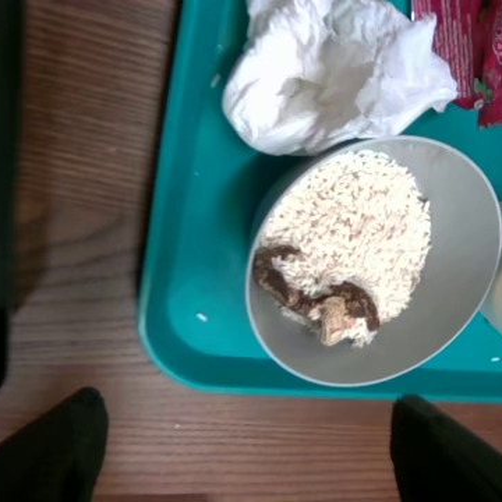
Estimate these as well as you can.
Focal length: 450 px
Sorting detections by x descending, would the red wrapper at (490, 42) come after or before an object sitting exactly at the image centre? Before.
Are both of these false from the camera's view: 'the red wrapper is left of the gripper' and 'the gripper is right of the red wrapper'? Yes.
